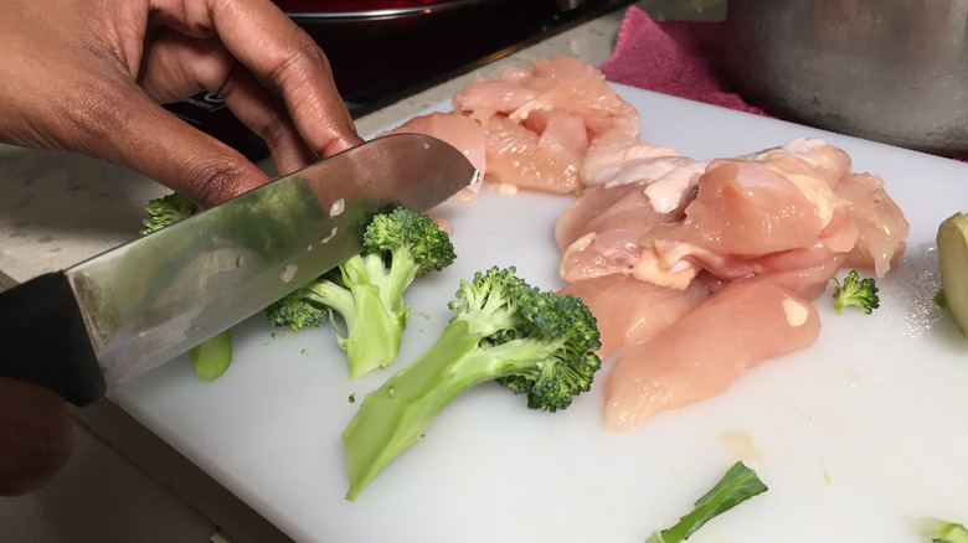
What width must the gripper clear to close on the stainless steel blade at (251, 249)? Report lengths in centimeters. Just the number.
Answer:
3.8
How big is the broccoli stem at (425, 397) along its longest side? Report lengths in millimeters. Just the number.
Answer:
73
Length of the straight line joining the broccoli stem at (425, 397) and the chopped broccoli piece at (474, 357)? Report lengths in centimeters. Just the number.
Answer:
2.5
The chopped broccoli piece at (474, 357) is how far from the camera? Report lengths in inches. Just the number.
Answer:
15.4
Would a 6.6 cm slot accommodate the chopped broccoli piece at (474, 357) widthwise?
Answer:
yes
